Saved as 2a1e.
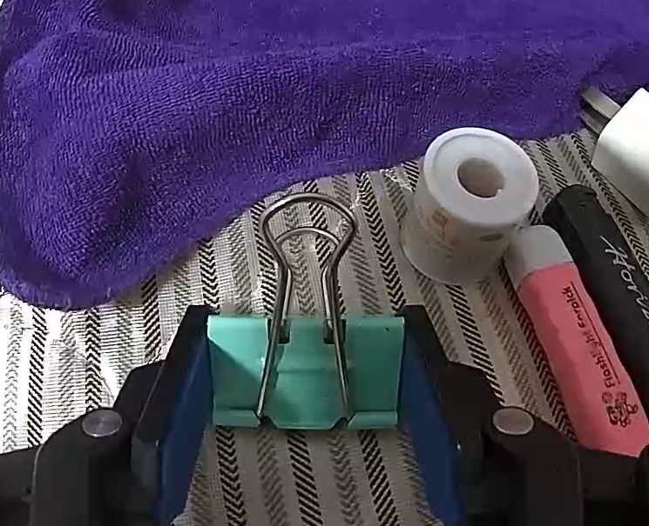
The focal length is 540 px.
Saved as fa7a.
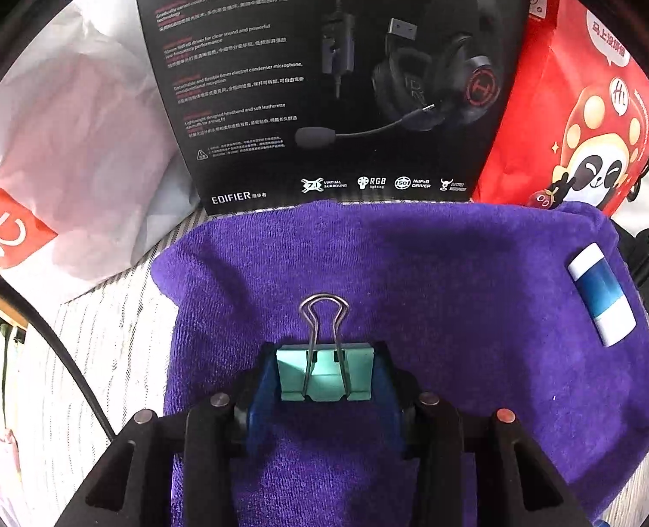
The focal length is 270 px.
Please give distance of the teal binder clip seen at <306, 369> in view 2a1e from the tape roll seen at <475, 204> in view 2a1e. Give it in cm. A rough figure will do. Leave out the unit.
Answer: 5
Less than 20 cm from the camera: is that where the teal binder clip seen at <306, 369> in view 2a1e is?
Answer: Yes.
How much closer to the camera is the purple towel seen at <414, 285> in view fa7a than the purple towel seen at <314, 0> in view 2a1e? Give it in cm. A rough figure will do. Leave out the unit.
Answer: 5
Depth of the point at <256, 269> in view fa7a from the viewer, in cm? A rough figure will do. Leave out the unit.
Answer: 13
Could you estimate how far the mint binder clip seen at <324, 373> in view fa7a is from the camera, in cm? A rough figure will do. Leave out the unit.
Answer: 10
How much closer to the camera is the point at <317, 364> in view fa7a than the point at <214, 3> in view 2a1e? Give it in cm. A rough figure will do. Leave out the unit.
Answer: 9
